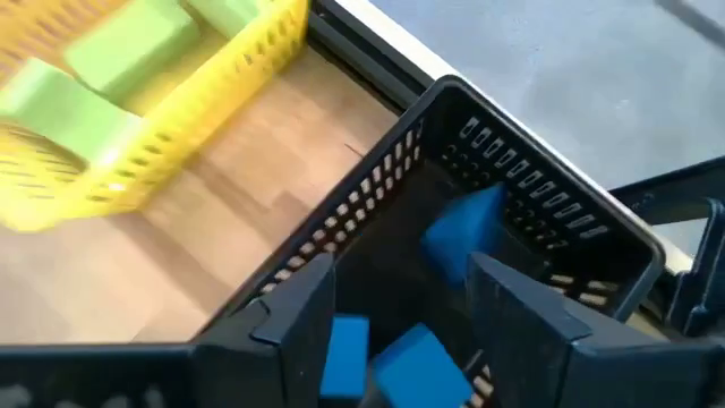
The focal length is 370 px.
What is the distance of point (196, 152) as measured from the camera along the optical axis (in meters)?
0.192

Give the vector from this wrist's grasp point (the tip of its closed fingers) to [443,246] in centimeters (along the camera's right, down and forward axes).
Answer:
(2.5, 0.1, 6.3)

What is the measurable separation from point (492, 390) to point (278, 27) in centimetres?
19.4

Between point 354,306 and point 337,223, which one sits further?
point 354,306

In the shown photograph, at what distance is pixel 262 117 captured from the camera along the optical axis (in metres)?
0.198

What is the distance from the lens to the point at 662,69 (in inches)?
46.03

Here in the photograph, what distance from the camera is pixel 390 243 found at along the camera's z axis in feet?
0.611

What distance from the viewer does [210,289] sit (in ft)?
0.591

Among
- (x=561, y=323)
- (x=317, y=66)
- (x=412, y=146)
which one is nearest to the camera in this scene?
(x=561, y=323)

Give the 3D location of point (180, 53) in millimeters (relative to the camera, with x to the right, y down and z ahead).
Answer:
(-101, -82, 196)

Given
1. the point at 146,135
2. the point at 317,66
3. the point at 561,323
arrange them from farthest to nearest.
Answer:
the point at 317,66, the point at 146,135, the point at 561,323

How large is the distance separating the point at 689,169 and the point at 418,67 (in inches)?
6.84

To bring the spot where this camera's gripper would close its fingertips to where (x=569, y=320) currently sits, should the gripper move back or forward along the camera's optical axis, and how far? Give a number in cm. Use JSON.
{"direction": "back", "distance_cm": 4.4}

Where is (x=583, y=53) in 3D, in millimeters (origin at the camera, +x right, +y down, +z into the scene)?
(692, -487, 1165)

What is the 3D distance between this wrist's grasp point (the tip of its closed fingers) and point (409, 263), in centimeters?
7.7

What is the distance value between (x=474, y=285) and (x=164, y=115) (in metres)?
0.125

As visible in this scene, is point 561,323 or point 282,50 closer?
point 561,323

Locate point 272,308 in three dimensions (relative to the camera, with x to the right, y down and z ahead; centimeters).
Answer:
(-1.8, 2.0, 7.0)

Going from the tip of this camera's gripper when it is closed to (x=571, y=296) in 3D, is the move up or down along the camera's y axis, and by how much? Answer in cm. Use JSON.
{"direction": "down", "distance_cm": 2.2}

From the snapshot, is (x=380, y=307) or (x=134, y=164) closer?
(x=134, y=164)

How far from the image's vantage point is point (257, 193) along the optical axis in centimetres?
19.1

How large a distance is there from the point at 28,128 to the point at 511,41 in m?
1.266

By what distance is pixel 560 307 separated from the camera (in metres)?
0.070

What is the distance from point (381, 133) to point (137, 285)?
14.5 centimetres

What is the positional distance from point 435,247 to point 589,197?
0.068 meters

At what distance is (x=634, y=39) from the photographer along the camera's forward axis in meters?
1.187

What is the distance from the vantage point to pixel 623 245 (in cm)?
14.8
